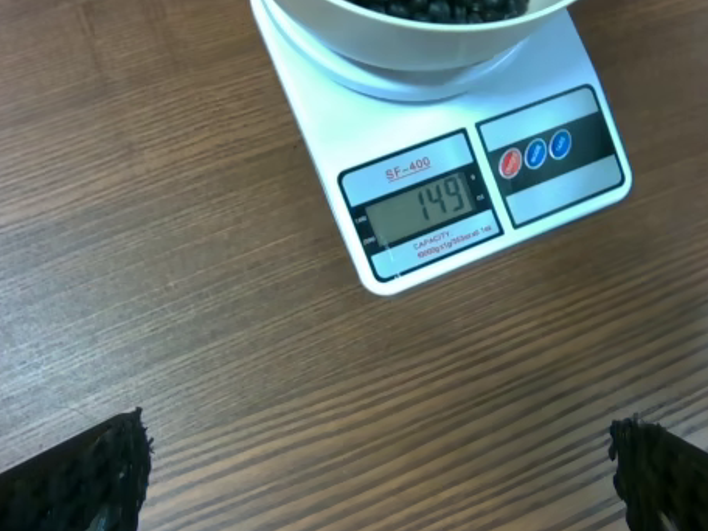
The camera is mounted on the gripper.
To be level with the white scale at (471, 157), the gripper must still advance seventeen centimetres.
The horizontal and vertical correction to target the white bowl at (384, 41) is zero centimetres left and seven centimetres up.
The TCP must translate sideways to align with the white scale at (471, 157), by four centimetres right.
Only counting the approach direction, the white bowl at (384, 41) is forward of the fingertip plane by twelve centimetres.
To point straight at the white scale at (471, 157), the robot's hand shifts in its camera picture up.
